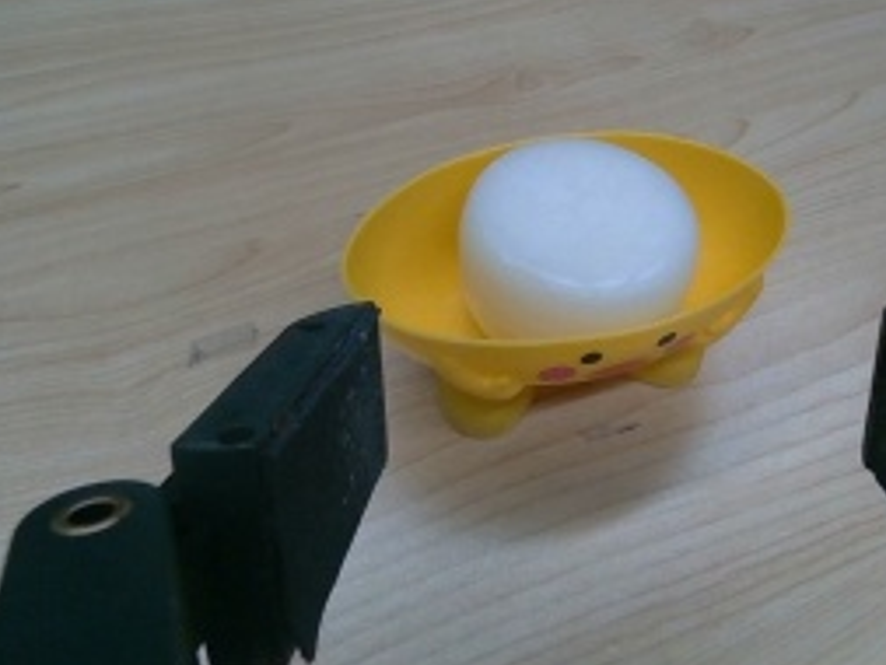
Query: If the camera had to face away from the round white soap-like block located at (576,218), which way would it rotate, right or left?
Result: left
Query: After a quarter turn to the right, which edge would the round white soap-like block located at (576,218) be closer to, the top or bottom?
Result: bottom
